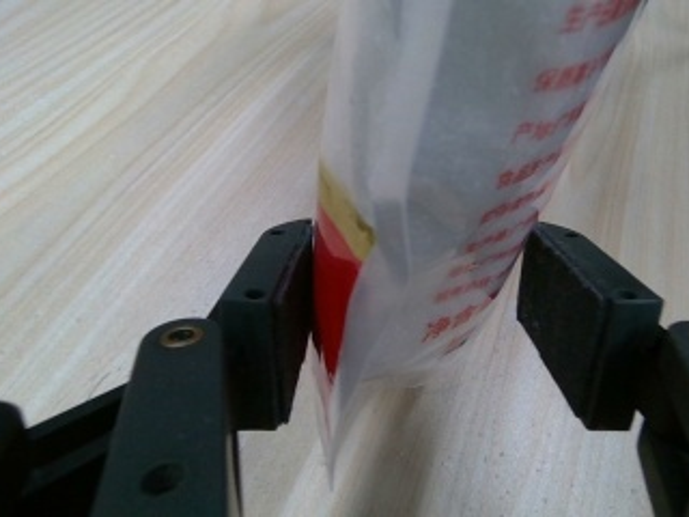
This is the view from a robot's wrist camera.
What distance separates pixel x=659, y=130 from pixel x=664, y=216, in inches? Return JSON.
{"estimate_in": 2.4}
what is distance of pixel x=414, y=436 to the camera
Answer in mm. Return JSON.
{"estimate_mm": 129}
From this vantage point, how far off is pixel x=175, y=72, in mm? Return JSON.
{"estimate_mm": 224}
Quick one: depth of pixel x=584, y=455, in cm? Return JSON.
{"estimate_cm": 12.6}
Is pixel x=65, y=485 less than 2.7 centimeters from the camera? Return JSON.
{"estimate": false}
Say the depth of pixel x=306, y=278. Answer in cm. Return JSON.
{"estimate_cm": 9.2}
